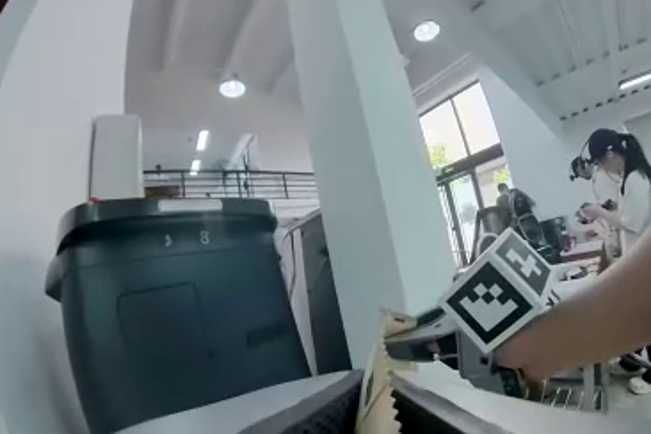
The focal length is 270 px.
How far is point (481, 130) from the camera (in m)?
5.321
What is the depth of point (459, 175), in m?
5.982
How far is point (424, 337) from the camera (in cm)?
26.6
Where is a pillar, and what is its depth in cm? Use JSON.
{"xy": [356, 141], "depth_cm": 56.2}
